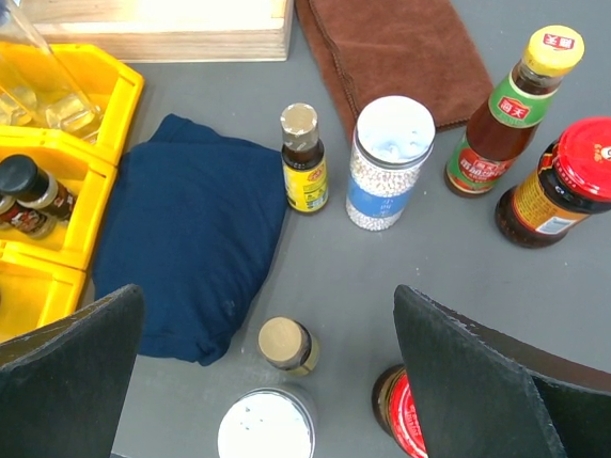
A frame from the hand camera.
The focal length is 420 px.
how far to the dark bottle at pixel [20, 179] from the fingertips
Round it. Use a full sentence.
Measured from the fingertips, the dark bottle at pixel [20, 179] is 33 cm away.
What's the approach-axis offset to the yellow-capped bottle at pixel [503, 126] from the fingertips? Round it. Use a full sentence.
Only counting the approach direction, the yellow-capped bottle at pixel [503, 126] is forward of the fingertip plane by 19 cm.
What's the lateral misalignment of the yellow-capped bottle at pixel [503, 126] relative to the jaws? Round it. Use a full sentence.
Taken left-right from the claw, the yellow-capped bottle at pixel [503, 126] is located 18 cm to the right.
Along the direction of approach, how far does the white-lidded jar at pixel [393, 129] lie ahead of the tips? Round it. Use a full sentence.
Projected onto the approach axis, the distance from the fingertips to the white-lidded jar at pixel [393, 129] comes to 17 cm.
Is the white-lidded jar at pixel [393, 129] rightward of where the gripper currently is?
Yes.
